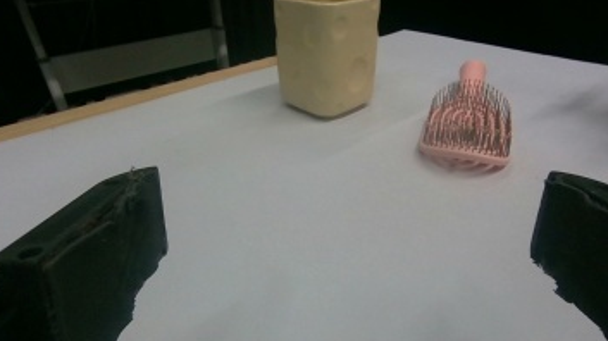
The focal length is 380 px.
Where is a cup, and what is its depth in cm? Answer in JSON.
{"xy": [328, 33], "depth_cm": 32.6}
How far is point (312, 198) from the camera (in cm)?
26.7
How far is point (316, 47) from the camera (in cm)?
33.6
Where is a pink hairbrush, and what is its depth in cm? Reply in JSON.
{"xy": [448, 143], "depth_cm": 30.1}
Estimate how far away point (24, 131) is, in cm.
37.6
